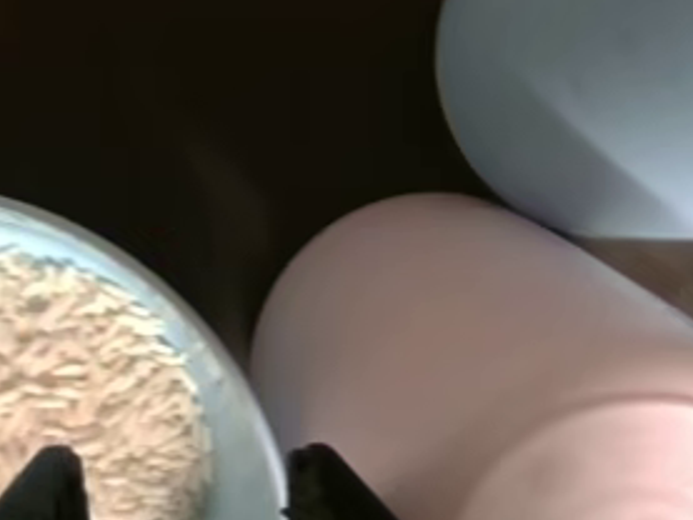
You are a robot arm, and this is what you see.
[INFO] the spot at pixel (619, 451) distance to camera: 3.7 inches
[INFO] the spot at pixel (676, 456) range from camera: 3.8 inches
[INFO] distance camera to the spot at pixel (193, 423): 6.5 inches
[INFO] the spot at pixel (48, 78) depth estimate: 6.2 inches
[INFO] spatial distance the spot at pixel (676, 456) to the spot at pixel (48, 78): 5.0 inches
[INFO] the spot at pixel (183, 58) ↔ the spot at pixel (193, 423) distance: 3.0 inches
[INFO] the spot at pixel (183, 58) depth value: 6.4 inches
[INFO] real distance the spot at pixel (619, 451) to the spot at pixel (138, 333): 3.8 inches
